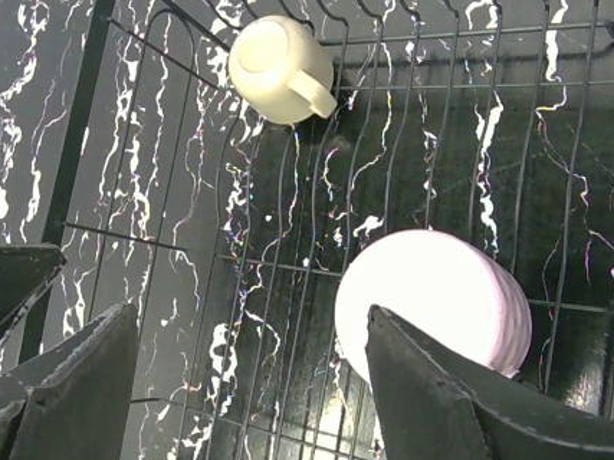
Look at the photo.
* **the mug width (real) (m):** 0.061
* **the mauve cup depth value (m):** 0.263
* **the mug distance to camera (m):** 0.367
